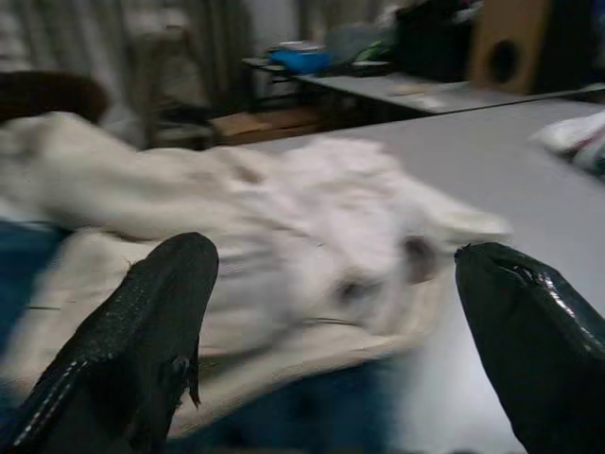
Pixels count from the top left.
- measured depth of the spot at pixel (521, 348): 0.072 meters
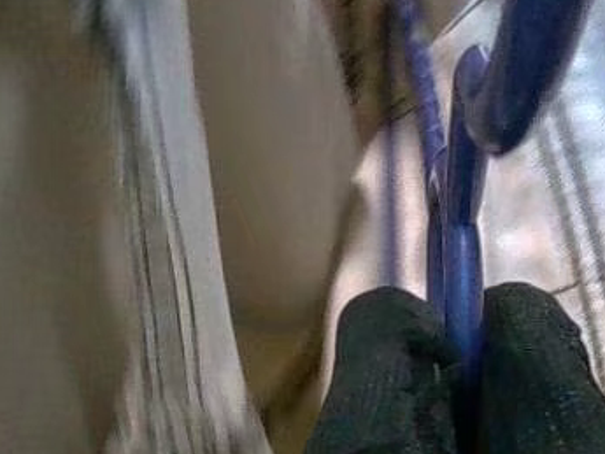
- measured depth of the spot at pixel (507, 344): 0.076 meters
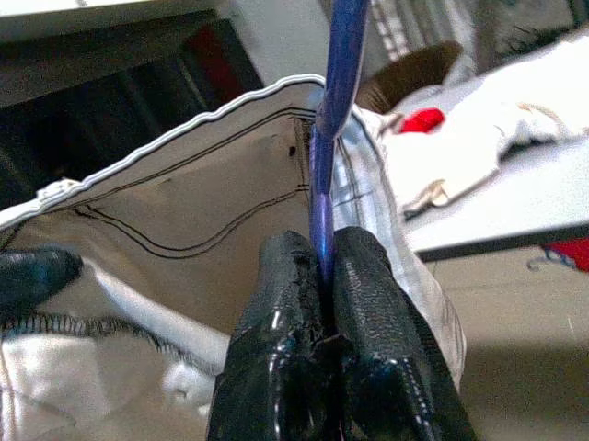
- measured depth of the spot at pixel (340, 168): 0.153 meters
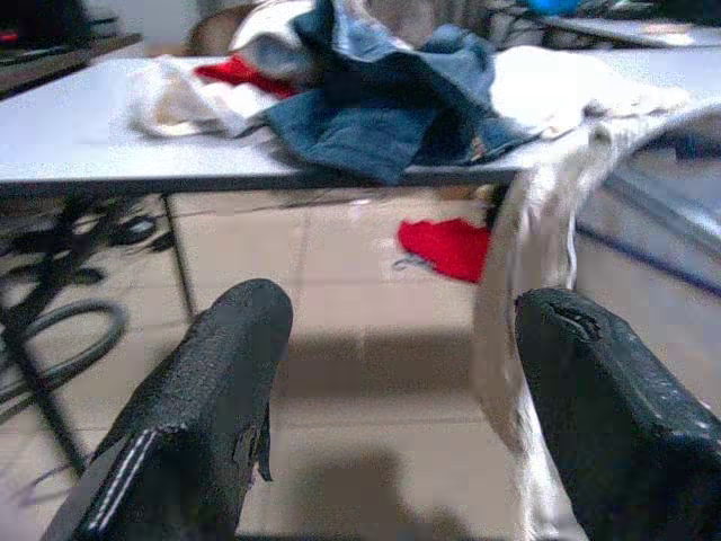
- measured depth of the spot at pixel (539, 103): 0.497 meters
